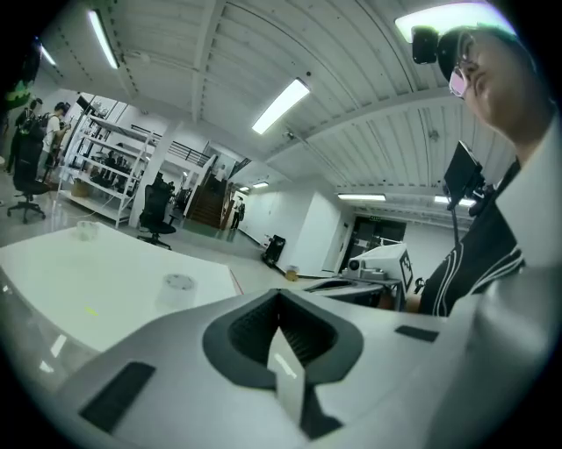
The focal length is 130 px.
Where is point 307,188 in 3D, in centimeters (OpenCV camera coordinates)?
(71.6, -85.2, 323.9)

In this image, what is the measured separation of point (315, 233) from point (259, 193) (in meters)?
2.979

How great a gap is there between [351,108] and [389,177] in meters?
1.570

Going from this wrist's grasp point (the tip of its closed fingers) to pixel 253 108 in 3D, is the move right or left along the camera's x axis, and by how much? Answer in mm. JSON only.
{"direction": "left", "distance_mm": 418}

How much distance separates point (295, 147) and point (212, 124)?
6.387ft

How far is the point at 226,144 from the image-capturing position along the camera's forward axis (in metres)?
2.594

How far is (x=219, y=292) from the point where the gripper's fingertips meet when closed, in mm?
442

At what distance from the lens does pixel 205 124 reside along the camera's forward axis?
7.407 ft

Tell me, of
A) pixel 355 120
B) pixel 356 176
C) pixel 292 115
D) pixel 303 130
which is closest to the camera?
pixel 355 120

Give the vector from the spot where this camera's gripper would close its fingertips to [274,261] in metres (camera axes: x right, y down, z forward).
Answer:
(-0.132, 0.933, 3.139)

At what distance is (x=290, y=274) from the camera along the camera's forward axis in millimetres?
2815

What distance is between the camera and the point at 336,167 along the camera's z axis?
98.03 inches

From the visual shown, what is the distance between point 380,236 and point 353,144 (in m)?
3.020

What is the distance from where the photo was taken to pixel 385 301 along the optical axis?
13.0 cm

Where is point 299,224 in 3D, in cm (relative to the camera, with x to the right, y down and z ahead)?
(46.2, 5.3, 308.7)

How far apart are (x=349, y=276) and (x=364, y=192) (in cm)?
317.1

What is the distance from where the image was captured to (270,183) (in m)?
4.748

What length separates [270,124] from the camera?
4.948ft

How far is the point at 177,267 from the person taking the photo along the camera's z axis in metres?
0.452

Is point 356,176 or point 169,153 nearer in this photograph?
point 356,176

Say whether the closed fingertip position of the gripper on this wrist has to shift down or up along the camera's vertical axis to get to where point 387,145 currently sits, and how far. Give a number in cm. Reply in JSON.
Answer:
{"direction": "up", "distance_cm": 115.0}

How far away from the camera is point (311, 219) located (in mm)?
3074

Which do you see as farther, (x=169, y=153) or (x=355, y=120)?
(x=169, y=153)

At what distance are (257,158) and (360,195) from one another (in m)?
2.475

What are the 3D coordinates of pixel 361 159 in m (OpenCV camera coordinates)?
(1.417, -1.102, 1.950)

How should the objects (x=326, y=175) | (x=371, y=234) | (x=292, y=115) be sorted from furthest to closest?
(x=371, y=234)
(x=326, y=175)
(x=292, y=115)

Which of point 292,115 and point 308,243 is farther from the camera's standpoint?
point 308,243
